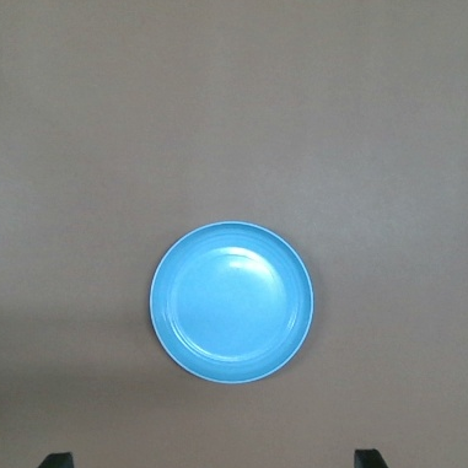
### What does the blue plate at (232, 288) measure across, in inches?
approx. 7.7 in

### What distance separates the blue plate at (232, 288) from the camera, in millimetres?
approx. 590 mm

